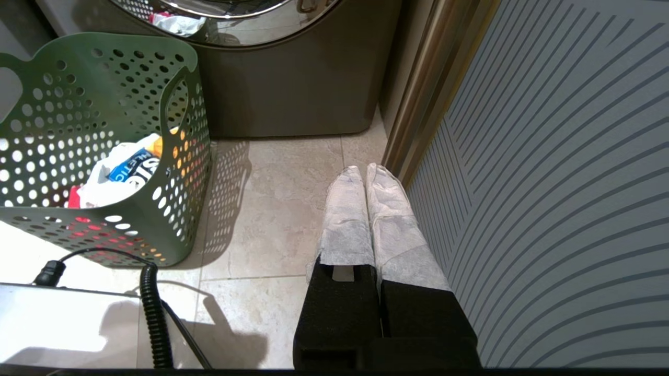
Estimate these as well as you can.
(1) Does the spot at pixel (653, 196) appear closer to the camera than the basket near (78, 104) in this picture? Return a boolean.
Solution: True
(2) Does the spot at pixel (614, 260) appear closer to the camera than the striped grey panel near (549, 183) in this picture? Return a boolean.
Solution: True
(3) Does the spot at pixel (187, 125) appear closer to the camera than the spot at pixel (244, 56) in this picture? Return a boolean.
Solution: True
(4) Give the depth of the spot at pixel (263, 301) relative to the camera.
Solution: 68.3cm.
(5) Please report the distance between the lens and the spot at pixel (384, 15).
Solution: 66.4cm.
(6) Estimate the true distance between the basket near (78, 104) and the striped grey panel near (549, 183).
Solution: 82.3cm.
